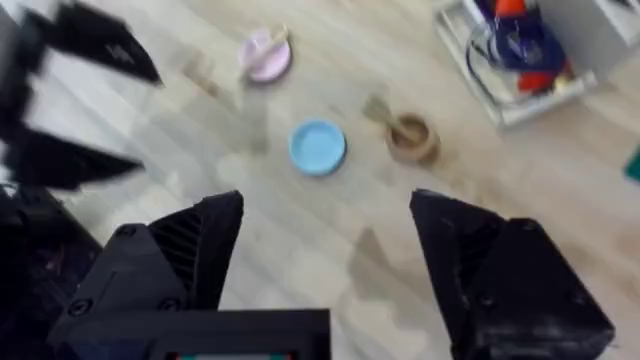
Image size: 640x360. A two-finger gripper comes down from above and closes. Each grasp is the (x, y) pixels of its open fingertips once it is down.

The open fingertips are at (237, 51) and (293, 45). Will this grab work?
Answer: Yes

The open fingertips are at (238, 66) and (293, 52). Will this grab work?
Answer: Yes

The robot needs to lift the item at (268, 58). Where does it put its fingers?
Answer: [[237, 60], [293, 49]]

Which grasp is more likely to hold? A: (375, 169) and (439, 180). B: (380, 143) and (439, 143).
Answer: B

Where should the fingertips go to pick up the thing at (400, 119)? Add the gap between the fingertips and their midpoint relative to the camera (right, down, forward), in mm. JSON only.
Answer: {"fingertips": [[378, 139], [441, 144]], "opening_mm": 78, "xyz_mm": [107, -41, 462]}

